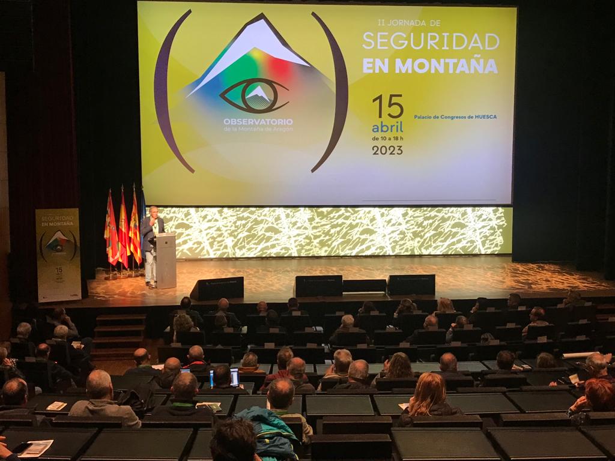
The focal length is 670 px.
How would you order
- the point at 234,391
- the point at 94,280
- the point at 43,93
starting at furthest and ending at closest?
the point at 94,280 → the point at 43,93 → the point at 234,391

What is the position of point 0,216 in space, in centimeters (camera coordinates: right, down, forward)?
(-430, -19, 935)

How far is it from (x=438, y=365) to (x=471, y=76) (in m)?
7.29

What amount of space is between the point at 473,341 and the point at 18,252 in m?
6.38

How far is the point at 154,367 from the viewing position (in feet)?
21.4

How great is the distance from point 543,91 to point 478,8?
1991mm

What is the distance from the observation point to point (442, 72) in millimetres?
12180

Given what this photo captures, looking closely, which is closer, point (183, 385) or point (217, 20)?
point (183, 385)

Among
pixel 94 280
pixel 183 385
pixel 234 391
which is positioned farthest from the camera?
pixel 94 280

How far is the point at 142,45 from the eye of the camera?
11.8m

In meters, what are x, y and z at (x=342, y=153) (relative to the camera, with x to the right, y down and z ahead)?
(0.64, -1.40, 12.23)

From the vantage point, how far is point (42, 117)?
9.62m

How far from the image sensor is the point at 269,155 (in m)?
12.2

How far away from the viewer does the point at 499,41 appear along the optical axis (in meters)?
12.2

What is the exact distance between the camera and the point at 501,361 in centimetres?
566

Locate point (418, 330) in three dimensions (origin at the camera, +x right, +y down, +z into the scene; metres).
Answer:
(1.21, 1.09, 7.29)

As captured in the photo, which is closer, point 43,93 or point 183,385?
point 183,385

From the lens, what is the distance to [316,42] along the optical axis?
12.0 metres

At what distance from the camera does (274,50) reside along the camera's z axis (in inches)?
470

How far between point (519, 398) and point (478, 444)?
148 cm

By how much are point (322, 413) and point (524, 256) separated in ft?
32.3

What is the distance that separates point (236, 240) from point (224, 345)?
17.2 ft
